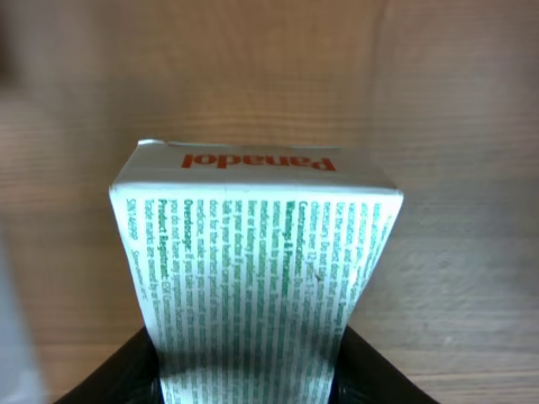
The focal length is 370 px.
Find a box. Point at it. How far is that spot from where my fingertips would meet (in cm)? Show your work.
Where the fingertips would meet: pixel (254, 334), depth ≈ 9.5 cm
Box: pixel (256, 223), depth ≈ 6.2 cm
Ahead = object depth − fingertip depth = 6.2 − 9.5 = -3.3 cm
Right of the fingertips ≈ 0.0 cm
Down from the fingertips ≈ -3.1 cm
Straight-line distance = √(ahead² + right² + down²) = √((-3.3)² + 0.0² + (-3.1)²) = 4.5 cm
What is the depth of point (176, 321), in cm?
7.2
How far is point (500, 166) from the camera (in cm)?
16.3
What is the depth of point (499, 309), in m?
0.193
